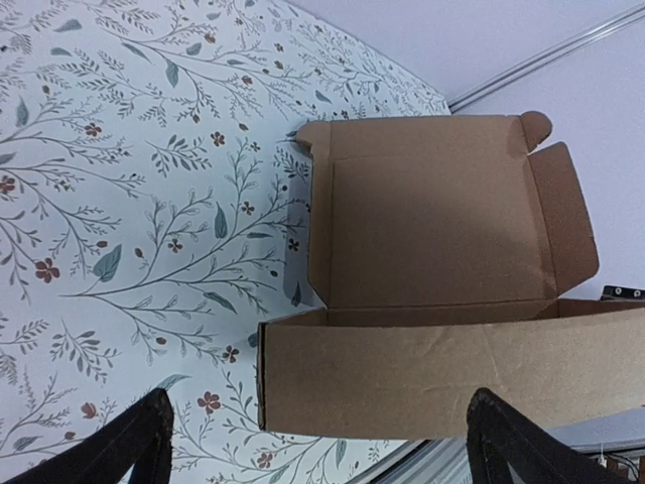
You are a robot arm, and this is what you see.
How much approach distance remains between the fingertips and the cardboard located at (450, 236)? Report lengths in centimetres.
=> About 25.0 centimetres
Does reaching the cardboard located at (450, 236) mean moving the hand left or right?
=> Right
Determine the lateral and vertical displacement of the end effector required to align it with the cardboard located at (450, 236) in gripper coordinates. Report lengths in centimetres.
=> 13.7 centimetres right, 5.7 centimetres down
